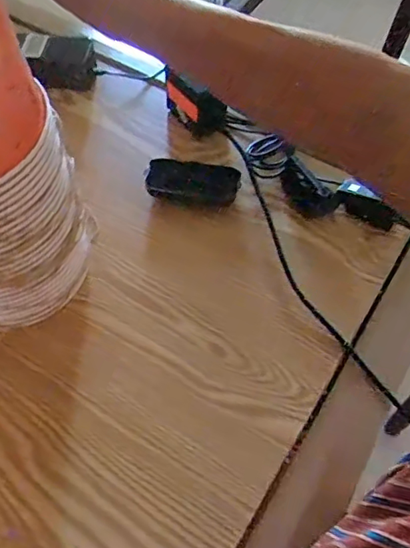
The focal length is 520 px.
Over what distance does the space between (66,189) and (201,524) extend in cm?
31.2

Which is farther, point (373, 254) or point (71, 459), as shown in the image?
point (373, 254)

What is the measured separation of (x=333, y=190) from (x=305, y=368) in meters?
0.208

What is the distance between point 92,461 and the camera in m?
0.469

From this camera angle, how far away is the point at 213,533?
44.0 centimetres

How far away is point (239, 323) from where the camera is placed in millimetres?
544

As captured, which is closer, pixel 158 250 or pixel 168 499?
pixel 168 499

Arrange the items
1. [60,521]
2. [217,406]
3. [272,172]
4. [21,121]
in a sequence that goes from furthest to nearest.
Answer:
[272,172] > [217,406] > [60,521] > [21,121]

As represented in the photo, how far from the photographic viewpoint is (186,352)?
1.723ft

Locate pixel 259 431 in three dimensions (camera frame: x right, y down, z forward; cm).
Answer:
(5.0, 14.5, 48.8)

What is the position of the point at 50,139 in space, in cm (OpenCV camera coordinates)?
(-12.3, -10.6, 40.7)

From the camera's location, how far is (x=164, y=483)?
1.513 feet

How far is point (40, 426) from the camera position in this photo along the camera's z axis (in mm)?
481

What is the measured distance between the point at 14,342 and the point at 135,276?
0.142 m

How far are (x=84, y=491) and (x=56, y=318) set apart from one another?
174 mm

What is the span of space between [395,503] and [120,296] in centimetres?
32.3

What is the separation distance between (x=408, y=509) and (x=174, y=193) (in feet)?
1.321

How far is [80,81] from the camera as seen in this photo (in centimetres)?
71.5

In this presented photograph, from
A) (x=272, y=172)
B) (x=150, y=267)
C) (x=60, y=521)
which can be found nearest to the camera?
(x=60, y=521)

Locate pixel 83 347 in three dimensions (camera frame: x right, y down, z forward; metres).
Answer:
(-0.123, 0.074, 0.522)

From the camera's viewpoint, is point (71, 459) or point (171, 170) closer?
point (71, 459)

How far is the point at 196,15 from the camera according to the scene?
1.237 ft

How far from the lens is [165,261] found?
0.579m
